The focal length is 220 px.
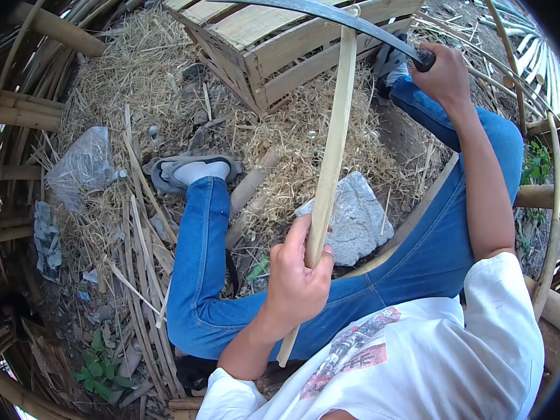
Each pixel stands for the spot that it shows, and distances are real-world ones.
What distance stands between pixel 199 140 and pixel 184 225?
11.99 inches

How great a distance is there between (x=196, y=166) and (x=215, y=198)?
12.1 centimetres

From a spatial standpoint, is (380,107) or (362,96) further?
(380,107)

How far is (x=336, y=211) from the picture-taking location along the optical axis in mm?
507

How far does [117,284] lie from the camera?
0.644 m

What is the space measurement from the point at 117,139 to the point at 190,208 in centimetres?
50.0

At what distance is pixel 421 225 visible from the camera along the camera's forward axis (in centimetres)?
35.2

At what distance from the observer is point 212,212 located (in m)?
0.501

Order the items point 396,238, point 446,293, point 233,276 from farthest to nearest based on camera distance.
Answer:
point 233,276, point 396,238, point 446,293

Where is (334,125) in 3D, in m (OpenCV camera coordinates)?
(0.058, -0.090, 0.211)

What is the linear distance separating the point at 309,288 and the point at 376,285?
0.219 m

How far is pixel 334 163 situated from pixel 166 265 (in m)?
0.591

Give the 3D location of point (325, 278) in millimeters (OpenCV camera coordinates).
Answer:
(48, 71, 213)

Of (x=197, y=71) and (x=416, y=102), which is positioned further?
(x=197, y=71)

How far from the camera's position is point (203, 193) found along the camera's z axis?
514 millimetres

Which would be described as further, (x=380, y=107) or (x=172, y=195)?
(x=172, y=195)

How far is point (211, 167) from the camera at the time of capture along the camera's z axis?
21.85 inches

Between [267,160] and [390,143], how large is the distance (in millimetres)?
384

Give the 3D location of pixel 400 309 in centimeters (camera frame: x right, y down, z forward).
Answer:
(20.3, 16.2, 29.0)

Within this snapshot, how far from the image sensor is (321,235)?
0.226 metres

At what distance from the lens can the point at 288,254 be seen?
0.217m

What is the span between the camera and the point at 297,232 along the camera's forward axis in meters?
0.229

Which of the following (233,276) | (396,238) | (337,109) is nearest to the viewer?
(337,109)
